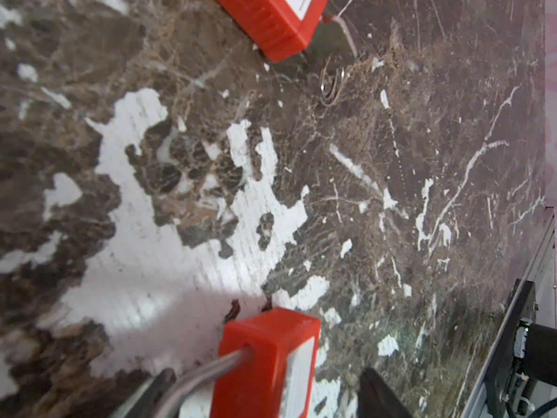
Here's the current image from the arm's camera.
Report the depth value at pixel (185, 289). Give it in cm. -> 10.9cm
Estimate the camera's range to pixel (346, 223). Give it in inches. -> 6.7in
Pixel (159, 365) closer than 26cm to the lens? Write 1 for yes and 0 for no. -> 1
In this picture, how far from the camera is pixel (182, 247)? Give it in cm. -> 10.8cm
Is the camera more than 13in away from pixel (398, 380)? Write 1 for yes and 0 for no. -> 0
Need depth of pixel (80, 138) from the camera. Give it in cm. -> 8.5cm
